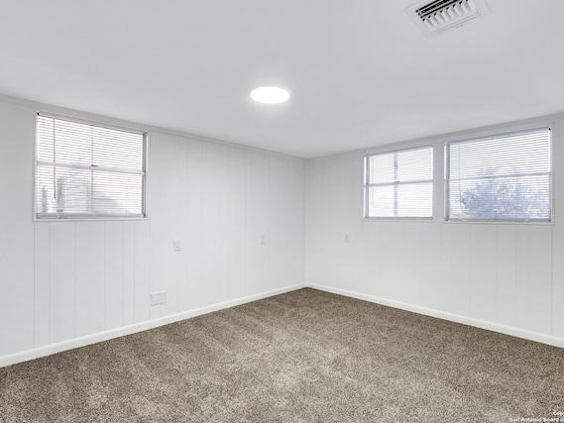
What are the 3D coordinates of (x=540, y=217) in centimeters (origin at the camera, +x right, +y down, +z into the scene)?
(266, 6, 325)

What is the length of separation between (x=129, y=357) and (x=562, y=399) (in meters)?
3.34

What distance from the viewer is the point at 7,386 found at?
227 cm

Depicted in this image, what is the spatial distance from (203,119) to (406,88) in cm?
198

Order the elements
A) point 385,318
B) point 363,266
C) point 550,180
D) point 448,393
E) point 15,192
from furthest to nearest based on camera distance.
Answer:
point 363,266, point 385,318, point 550,180, point 15,192, point 448,393

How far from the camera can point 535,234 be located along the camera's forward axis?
10.6ft

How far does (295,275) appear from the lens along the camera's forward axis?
532 centimetres

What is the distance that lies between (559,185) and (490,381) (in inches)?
80.7

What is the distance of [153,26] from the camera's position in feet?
5.48

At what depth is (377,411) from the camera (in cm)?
203

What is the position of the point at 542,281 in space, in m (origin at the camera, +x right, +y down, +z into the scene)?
(2.64, 0.71, 3.20)

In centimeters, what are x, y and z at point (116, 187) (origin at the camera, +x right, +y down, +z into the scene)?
(-177, -25, 330)

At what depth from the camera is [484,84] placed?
241cm

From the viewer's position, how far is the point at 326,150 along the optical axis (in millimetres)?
4753

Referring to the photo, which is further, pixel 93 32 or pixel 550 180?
pixel 550 180

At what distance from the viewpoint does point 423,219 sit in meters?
4.10

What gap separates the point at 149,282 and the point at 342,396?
2.38m

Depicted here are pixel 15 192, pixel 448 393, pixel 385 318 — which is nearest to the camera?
pixel 448 393

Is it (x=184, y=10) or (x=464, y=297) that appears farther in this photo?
(x=464, y=297)

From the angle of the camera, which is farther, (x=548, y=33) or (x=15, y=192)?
(x=15, y=192)

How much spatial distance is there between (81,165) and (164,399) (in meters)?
2.29

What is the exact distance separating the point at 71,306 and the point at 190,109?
219 cm

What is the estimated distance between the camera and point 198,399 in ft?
7.02
